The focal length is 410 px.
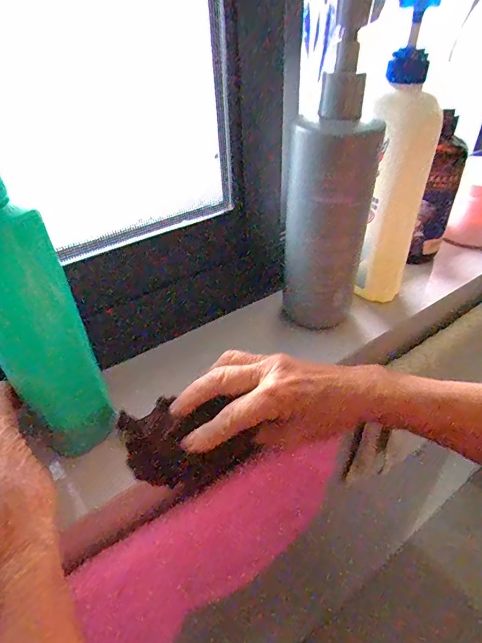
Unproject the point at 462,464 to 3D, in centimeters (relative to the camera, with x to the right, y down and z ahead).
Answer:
(17.1, 11.0, 30.6)

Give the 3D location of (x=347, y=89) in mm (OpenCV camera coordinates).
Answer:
(78, -169, 304)

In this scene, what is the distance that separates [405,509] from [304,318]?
199 mm

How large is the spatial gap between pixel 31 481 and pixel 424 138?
390 millimetres

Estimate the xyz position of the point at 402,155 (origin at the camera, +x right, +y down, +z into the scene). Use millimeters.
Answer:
(153, -157, 389)

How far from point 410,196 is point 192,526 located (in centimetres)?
38.3

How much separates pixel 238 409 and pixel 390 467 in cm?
14.1

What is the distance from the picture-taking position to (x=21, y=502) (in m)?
0.22

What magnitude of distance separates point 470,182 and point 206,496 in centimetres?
61.3

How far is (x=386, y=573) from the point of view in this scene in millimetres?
321

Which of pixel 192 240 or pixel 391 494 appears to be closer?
pixel 391 494

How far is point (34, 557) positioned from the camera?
20.6cm

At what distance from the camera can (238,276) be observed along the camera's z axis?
43.3cm

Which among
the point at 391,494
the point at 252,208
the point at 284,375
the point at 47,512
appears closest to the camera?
the point at 47,512

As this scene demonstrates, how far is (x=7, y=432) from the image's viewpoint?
25.5 cm

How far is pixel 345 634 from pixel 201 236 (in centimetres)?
37.6

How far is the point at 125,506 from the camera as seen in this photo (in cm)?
31.1

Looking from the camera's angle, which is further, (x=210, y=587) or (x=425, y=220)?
(x=425, y=220)

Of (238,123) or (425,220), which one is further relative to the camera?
(425,220)

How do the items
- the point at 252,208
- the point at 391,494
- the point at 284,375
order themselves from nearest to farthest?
the point at 284,375 → the point at 391,494 → the point at 252,208

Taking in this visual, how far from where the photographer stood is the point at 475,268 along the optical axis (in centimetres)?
51.6

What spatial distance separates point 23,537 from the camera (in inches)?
8.25

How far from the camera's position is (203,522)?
1.098 ft
